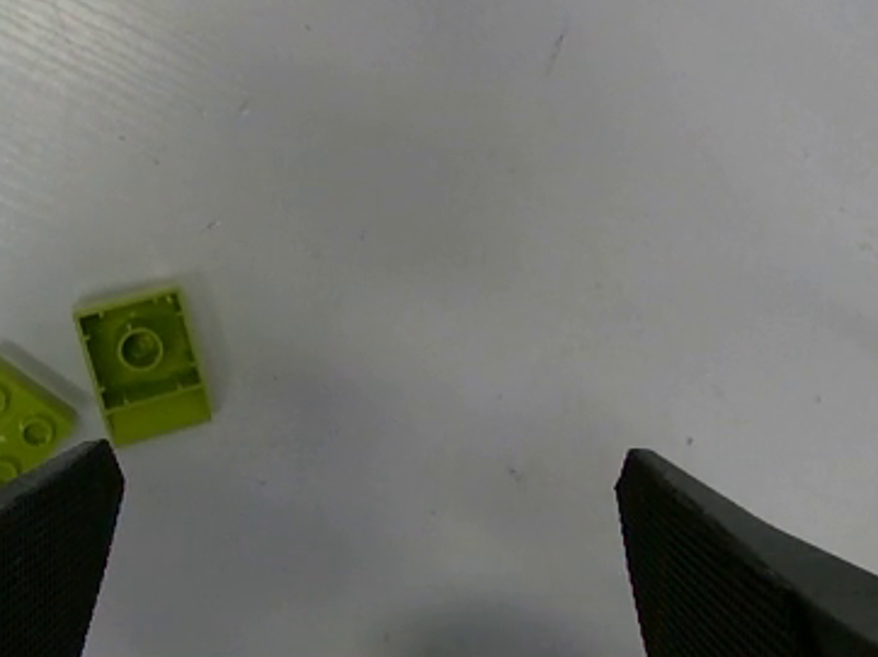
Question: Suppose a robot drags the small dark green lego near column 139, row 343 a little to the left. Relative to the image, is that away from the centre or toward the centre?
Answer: Away from the centre

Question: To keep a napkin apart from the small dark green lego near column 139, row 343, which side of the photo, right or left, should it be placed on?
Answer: Right

